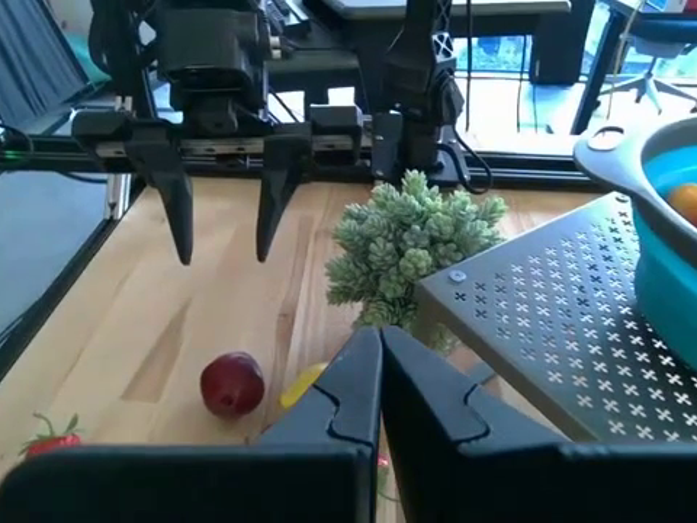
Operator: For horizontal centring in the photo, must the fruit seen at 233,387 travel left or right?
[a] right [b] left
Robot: [a] right
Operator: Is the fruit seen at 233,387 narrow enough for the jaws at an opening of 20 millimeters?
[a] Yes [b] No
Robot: [b] No
